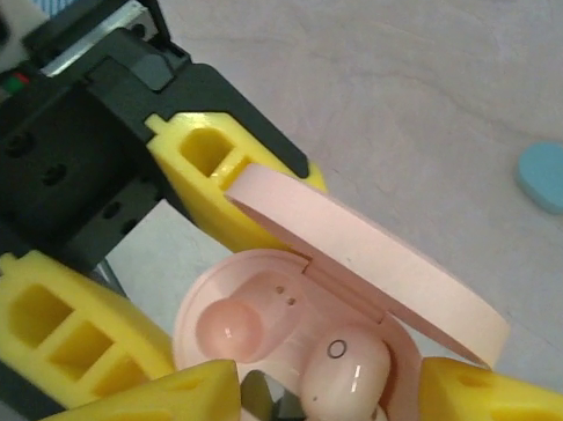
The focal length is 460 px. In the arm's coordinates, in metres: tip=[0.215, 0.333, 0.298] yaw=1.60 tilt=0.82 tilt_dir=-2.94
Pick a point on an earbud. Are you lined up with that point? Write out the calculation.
Earbud: pixel (346, 370)
Spot straight below the gripper: (327, 382)
Error right in the picture: about 0.005 m
Error up in the picture: about 0.002 m
Picture right, in the arm's axes = (cos(yaw), sin(yaw)) = (cos(1.60), sin(1.60)) = (-0.029, 1.000)
Picture up, in the arm's axes = (-sin(yaw), cos(yaw)) = (-1.000, -0.029)
Move = error right * picture right + error up * picture up = 0.005 * (-0.029, 1.000) + 0.002 * (-1.000, -0.029) = (-0.002, 0.005) m
New position = tip + move = (0.215, 0.333) + (-0.002, 0.005) = (0.213, 0.338) m
Distance to move = sqrt((-0.002)^2 + 0.005^2) = 0.005 m
Lined up (within 0.02 m)? 0.005 < 0.02, so yes
